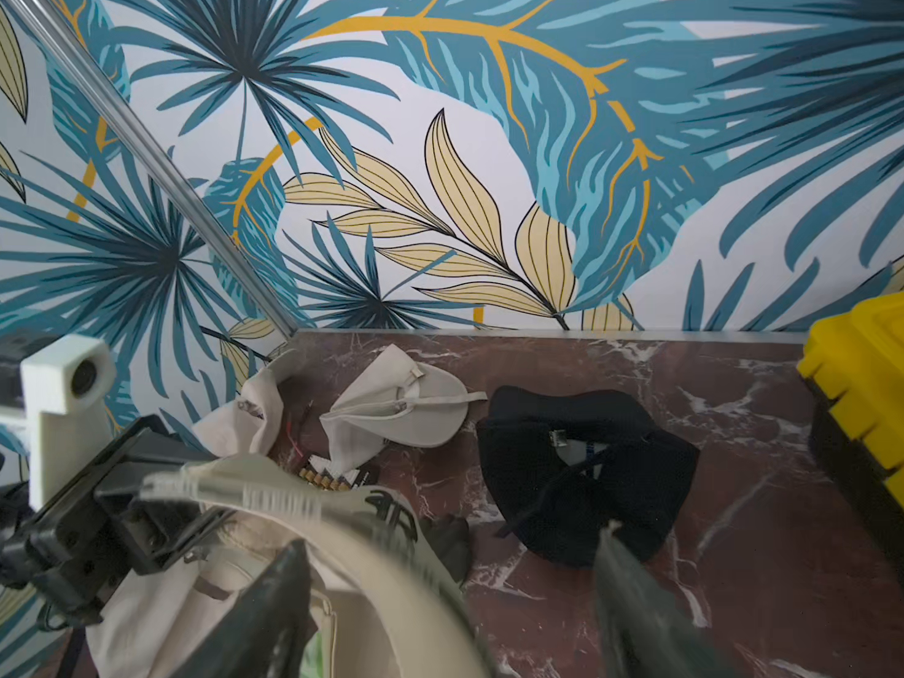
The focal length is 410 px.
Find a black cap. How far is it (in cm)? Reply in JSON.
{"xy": [559, 501], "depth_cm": 43.9}
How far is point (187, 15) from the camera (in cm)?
56.4
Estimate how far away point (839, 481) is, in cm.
37.8
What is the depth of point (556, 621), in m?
0.399
